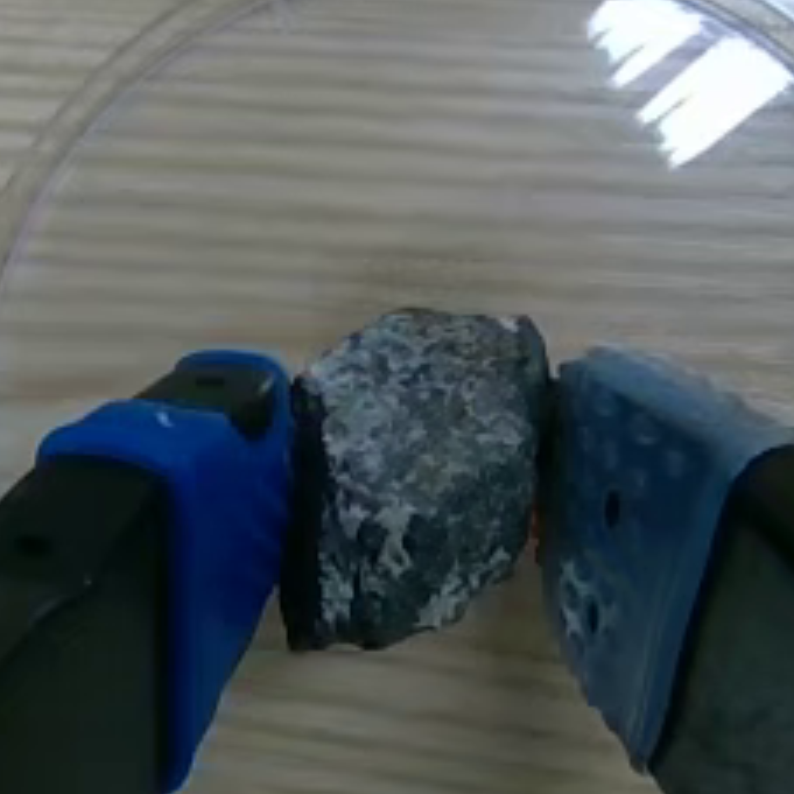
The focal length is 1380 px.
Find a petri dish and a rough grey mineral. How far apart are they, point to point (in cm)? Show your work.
Petri dish: pixel (550, 124), depth ≈ 12.6 cm
Rough grey mineral: pixel (417, 414), depth ≈ 13.2 cm
Difference in the image plane ≈ 2.9 cm
Depth difference = 13.2 - 12.6 = 0.6 cm
Straight-line distance = √(difference in the image plane² + depth difference²) = √(2.9² + 0.6²) = 3.0 cm
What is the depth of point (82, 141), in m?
0.130
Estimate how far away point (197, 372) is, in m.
0.134
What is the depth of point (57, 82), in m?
0.130
